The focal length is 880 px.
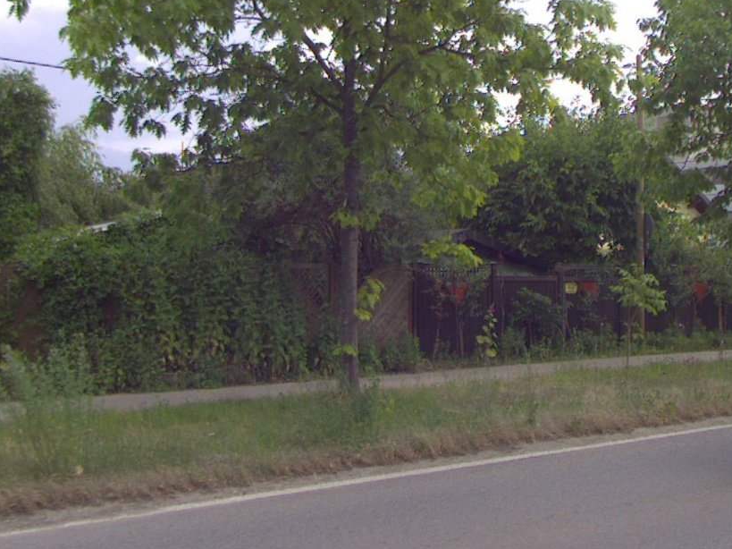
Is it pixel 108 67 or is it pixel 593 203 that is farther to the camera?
pixel 593 203

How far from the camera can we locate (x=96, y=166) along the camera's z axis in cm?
1783

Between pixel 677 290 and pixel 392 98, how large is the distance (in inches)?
506

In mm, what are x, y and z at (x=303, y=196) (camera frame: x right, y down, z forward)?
(-1076, -1277, 14904)

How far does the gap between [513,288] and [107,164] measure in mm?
8741

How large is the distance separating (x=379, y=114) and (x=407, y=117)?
48 cm

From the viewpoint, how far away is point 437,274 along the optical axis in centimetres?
1677

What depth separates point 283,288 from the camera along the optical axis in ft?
50.5

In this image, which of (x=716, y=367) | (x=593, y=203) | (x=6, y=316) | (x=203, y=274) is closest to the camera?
(x=716, y=367)

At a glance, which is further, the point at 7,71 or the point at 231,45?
the point at 7,71

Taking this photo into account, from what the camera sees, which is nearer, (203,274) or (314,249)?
(203,274)

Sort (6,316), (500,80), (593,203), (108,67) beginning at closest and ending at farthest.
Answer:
(500,80) → (108,67) → (6,316) → (593,203)

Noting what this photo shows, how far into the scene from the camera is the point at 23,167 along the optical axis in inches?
614

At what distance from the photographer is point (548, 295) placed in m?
18.5

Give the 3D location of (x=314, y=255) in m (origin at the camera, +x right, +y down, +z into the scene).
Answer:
(-0.95, -0.34, 16.00)

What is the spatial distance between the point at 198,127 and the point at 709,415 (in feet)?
21.9

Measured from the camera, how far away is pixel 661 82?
13462 mm

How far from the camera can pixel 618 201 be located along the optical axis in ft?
69.4

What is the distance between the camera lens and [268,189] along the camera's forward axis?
48.8 ft

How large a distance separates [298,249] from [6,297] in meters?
5.55

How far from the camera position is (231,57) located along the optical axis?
10074 millimetres

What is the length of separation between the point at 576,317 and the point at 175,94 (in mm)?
12115

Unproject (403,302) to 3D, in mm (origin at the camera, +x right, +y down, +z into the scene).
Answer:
(714, 516, 17108)
